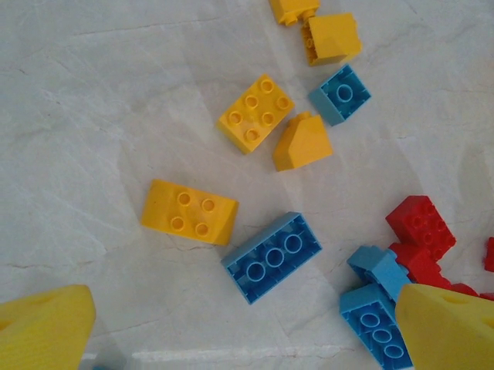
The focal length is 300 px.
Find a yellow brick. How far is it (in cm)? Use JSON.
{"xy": [190, 211], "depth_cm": 19.6}
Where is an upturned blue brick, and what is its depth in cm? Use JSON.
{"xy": [272, 256], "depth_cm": 21.2}
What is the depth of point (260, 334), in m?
0.224
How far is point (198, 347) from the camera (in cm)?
21.3
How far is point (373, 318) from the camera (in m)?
0.220
